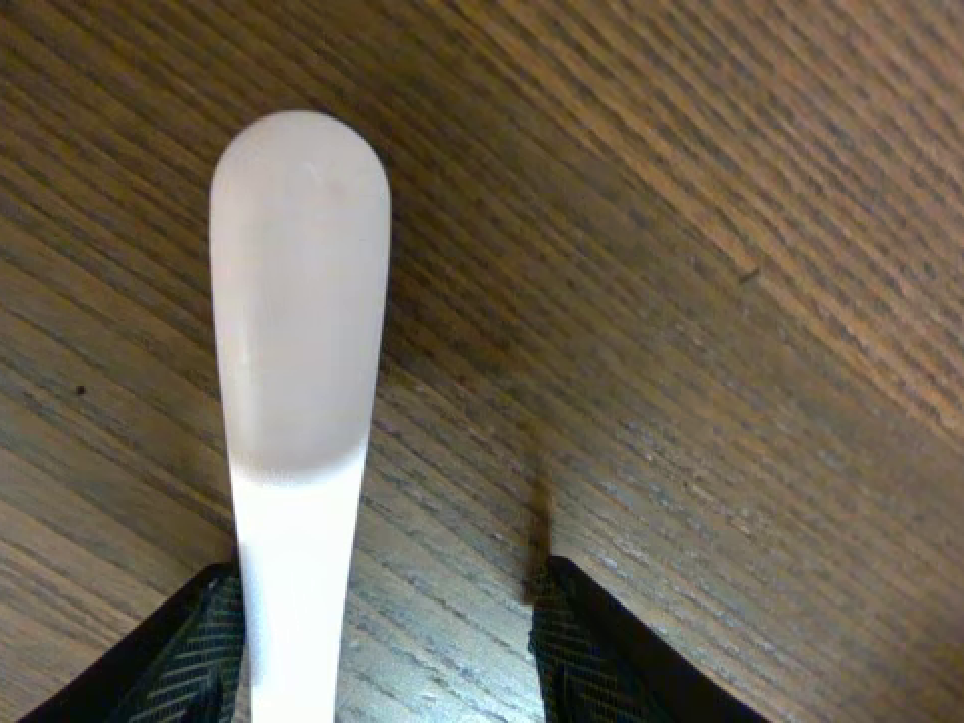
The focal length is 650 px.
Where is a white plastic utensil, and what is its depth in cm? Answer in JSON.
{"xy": [300, 203], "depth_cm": 7.4}
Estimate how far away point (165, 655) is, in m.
0.066
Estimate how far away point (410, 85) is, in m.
0.074
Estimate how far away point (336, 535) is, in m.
0.086
